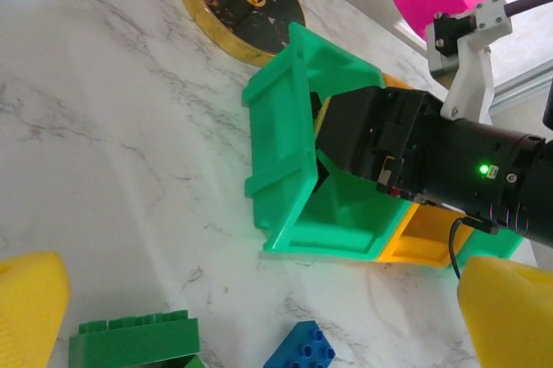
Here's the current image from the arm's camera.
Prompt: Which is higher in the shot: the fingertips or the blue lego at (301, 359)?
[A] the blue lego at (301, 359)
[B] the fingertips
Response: B

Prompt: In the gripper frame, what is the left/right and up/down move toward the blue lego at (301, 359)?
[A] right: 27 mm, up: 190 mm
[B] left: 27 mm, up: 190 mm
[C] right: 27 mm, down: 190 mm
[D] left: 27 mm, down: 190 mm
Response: C

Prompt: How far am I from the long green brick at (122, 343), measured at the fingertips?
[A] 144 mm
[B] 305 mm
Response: A

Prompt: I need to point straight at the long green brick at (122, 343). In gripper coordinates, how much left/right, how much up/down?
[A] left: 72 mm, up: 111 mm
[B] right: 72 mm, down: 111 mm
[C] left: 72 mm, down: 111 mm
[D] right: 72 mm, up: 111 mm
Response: C

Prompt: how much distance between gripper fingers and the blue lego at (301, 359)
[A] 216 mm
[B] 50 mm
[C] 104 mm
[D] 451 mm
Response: A

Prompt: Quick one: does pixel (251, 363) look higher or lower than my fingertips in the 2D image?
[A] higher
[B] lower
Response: B

